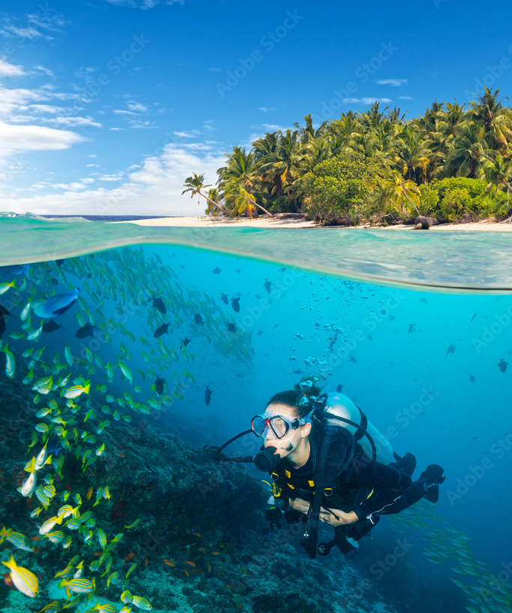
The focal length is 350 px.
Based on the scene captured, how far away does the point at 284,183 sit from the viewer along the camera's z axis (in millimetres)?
39567

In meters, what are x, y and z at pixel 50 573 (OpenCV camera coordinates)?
(-2.88, 3.72, 4.49)

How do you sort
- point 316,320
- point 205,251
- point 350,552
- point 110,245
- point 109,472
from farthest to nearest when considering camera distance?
point 316,320 → point 205,251 → point 110,245 → point 109,472 → point 350,552

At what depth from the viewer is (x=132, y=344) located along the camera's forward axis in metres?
38.4

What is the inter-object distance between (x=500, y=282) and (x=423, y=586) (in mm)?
9420

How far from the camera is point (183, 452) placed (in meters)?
9.23

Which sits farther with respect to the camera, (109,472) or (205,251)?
(205,251)

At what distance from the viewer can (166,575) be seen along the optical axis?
5497mm

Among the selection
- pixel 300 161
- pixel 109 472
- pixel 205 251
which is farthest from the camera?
pixel 300 161

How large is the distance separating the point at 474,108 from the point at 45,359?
5468 centimetres

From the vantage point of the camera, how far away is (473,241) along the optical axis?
9211mm

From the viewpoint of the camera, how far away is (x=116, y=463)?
6.33 m

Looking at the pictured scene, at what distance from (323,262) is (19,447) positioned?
8126 mm

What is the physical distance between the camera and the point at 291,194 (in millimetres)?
37464

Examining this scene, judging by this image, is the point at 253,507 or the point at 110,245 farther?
the point at 110,245

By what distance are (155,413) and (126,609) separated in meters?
12.8

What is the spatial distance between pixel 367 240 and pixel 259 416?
23.2 ft

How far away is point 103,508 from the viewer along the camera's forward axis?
5813 millimetres

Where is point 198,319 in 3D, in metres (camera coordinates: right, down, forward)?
(-1.28, 0.30, 7.59)

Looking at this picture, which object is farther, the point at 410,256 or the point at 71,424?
the point at 410,256

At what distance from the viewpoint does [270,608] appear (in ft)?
18.7

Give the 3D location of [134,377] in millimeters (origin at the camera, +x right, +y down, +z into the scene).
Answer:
(-8931, 5266, 24787)

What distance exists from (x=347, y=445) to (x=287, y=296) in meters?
47.7
